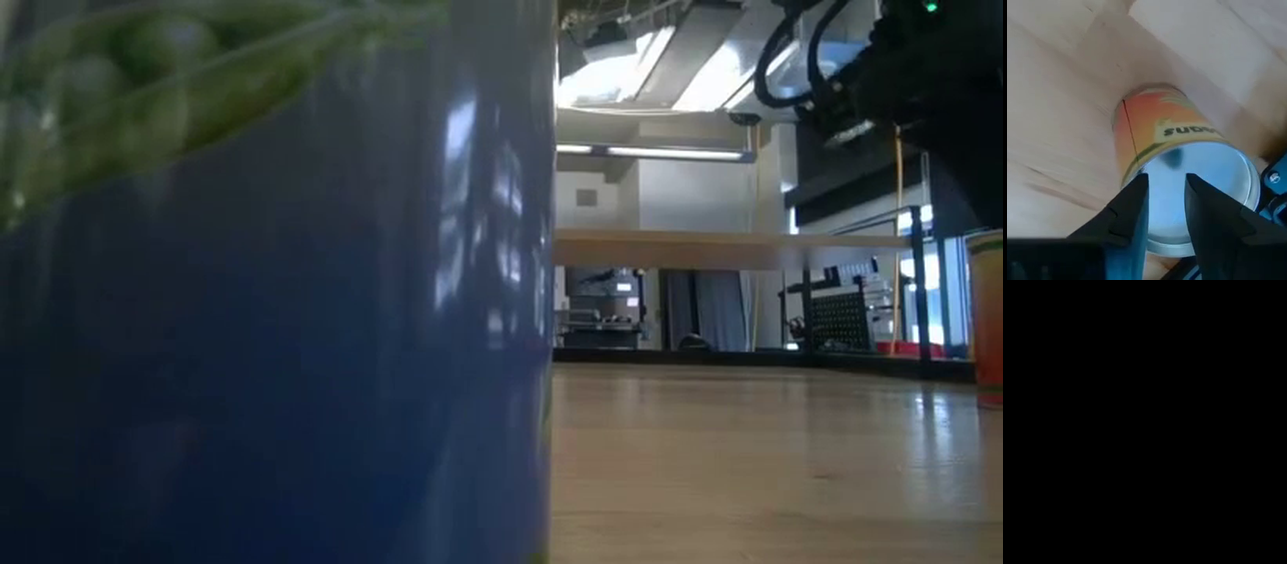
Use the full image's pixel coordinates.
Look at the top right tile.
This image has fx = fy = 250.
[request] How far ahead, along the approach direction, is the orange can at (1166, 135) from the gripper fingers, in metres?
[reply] 0.013 metres.
